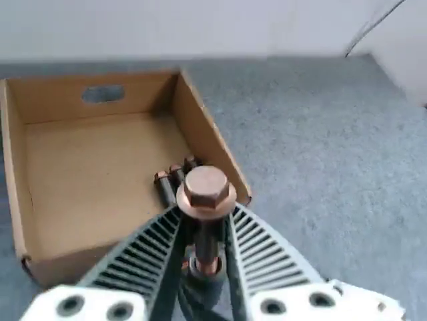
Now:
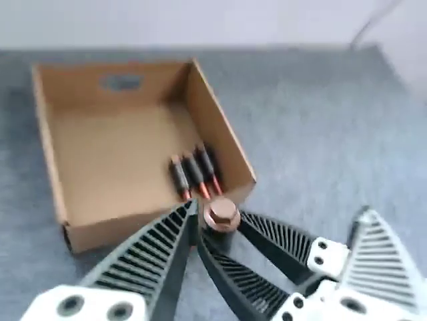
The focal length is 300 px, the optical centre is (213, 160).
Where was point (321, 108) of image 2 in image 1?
[318, 116]
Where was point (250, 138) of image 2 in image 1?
[244, 149]
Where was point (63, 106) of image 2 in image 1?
[39, 121]
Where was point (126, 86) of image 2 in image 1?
[109, 99]
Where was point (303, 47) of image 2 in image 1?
[296, 56]
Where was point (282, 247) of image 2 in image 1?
hidden
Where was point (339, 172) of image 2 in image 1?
[341, 184]
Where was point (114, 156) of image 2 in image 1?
[94, 174]
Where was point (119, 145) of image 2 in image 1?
[100, 162]
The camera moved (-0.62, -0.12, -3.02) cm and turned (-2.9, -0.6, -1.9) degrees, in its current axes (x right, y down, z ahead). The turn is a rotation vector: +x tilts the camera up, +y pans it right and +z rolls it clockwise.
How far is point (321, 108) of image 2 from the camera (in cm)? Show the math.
Match in image 1: (318, 116)
Lens distortion: small
Corrected for the turn = (318, 116) rotated by (2.9, 0.6, 1.9) degrees = (324, 104)
Shift in y = 104 - 108 = -4 px, too small to triangulate
Depth ≈ 49.1 cm
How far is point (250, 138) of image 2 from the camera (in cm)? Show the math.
Match in image 1: (244, 149)
Lens distortion: small
Corrected for the turn = (244, 149) rotated by (2.9, 0.6, 1.9) degrees = (248, 135)
Shift in y = 135 - 138 = -3 px, too small to triangulate
Depth ≈ 40.9 cm
